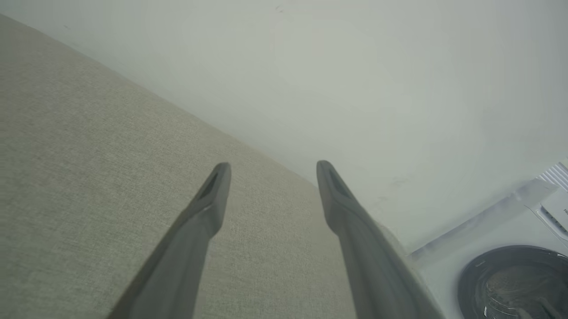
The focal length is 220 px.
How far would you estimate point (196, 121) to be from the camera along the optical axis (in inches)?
16.28

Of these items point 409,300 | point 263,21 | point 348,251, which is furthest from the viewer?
point 263,21

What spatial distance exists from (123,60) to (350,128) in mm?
649

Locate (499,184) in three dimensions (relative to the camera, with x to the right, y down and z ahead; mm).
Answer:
(956, 145, 909)

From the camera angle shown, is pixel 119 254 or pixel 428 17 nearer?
pixel 119 254

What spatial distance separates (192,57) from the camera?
1.757 ft

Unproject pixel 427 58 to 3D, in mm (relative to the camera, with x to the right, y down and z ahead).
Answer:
(402, -260, 589)

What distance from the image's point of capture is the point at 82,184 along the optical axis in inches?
7.58

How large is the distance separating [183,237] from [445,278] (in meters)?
1.367

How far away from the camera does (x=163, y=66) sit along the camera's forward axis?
21.33 inches

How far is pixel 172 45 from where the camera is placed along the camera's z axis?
51.8 centimetres

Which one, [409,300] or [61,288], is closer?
[409,300]

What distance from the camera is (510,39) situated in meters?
0.571

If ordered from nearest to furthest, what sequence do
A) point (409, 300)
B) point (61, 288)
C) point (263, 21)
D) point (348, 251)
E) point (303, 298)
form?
point (409, 300) < point (348, 251) < point (61, 288) < point (303, 298) < point (263, 21)

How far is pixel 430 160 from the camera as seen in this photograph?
79.6 centimetres

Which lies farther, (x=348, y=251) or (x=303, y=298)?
(x=303, y=298)

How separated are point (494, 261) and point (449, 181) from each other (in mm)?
420

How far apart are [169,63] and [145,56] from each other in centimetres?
5.8

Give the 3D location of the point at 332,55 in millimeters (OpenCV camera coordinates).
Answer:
(132, -252, 563)

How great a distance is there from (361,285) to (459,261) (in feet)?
4.364

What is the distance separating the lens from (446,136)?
744 mm

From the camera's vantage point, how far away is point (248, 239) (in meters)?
0.270

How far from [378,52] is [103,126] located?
24.10 inches
